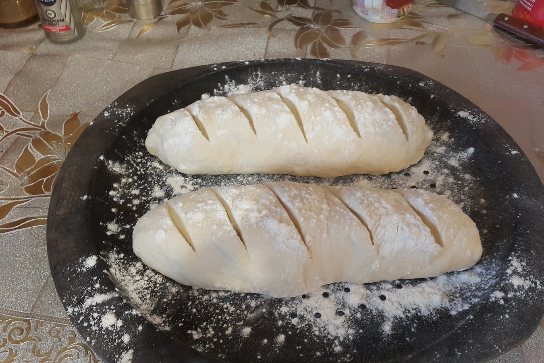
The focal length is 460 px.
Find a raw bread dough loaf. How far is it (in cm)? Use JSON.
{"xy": [303, 236], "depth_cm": 35.5}
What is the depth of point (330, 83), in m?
0.503
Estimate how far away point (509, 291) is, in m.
0.348
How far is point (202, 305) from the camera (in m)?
0.357
